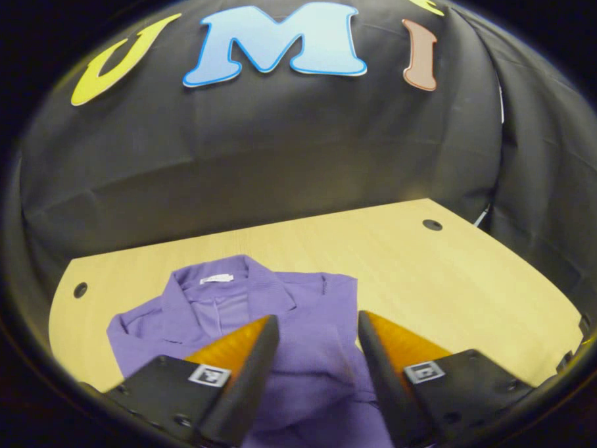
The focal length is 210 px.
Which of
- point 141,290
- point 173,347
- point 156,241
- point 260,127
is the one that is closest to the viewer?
point 173,347

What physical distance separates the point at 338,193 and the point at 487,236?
40.4cm

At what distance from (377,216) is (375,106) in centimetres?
30.6

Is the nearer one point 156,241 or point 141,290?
point 141,290

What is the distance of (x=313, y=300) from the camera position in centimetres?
26.4

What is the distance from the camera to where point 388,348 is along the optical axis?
0.085 meters

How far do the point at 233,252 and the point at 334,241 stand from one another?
0.667 ft

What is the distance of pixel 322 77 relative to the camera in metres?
0.335

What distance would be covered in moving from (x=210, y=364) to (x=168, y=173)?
17.07 inches

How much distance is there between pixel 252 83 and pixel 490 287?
0.618 m

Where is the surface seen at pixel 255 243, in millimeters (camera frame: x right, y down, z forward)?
(-89, 44, 423)

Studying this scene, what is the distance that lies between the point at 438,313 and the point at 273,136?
0.455m

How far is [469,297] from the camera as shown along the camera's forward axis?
0.746 ft

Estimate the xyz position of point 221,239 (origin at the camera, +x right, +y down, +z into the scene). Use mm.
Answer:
(-168, 38, 436)

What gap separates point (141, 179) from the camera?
0.361 m

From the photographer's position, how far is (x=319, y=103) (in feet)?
1.218

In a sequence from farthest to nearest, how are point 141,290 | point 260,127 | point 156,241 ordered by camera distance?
point 156,241
point 260,127
point 141,290

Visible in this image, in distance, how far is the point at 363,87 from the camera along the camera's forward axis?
360 mm

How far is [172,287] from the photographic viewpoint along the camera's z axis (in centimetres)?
26.7

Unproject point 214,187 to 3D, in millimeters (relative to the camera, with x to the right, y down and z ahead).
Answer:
(-182, -89, 420)

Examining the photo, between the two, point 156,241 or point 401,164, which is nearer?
point 156,241

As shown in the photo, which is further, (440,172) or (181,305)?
(440,172)

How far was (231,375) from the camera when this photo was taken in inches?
2.50
